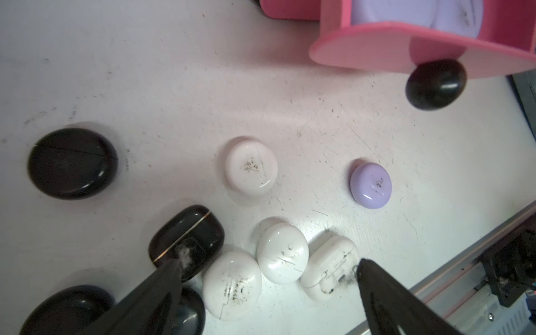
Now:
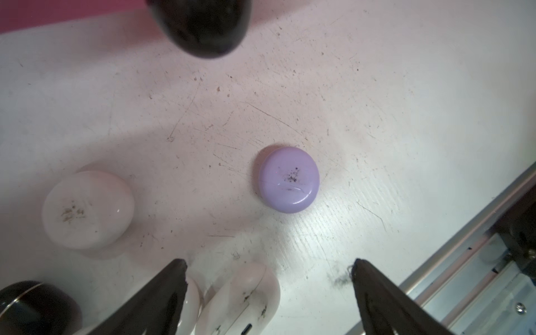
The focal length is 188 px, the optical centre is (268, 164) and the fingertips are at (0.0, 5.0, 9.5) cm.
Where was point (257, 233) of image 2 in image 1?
[341, 217]
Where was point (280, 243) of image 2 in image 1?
[355, 229]
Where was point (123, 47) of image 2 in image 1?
[280, 62]
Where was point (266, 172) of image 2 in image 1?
[363, 176]
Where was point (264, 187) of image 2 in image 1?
[359, 185]
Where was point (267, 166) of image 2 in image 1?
[363, 172]
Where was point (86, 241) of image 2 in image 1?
[255, 187]
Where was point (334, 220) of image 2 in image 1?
[388, 222]
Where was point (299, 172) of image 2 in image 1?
[383, 181]
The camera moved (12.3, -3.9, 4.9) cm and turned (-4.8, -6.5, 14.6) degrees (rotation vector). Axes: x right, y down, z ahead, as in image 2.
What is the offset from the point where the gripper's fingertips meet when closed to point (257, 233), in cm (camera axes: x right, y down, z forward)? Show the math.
Same point in image 1: (341, 217)
Lens distortion: small
Corrected for the turn = (341, 217) rotated by (4.8, 6.5, -14.6) degrees = (375, 179)
Shift in x = 375 - 257 = 118 px
Pixels from centre = 375 - 268 = 107 px
Depth = (focal length * move right - pixels from centre * move ahead) / shift = (188 * 12.3 - 107 * 4.9) / 118 = (2312.4 - 524.3) / 118 = 1788.1 / 118 = 15.2 cm
Right of the camera ~ -0.9 cm
Down from the camera ~ 5.2 cm
From the fingertips = (right, down, depth) - fingertips = (-0.9, 5.2, 15.2) - (0.0, 5.0, 9.5) = (-0.9, 0.2, 5.7) cm
Between the fingers? no
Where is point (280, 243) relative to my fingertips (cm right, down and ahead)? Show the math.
Same point in image 1: (355, 229)
Lens distortion: small
Corrected for the turn = (355, 229) rotated by (4.8, 6.5, -14.6) degrees = (393, 188)
Shift in x = 393 - 280 = 113 px
Pixels from centre = 393 - 268 = 125 px
Depth = (focal length * move right - pixels from centre * move ahead) / shift = (188 * 12.3 - 125 * 4.9) / 113 = (2312.4 - 612.5) / 113 = 1699.9 / 113 = 15.0 cm
Right of the camera ~ 1.0 cm
Down from the camera ~ 5.9 cm
From the fingertips = (right, down, depth) - fingertips = (1.0, 5.9, 15.0) - (0.0, 5.0, 9.5) = (1.0, 0.9, 5.5) cm
Between the fingers? no
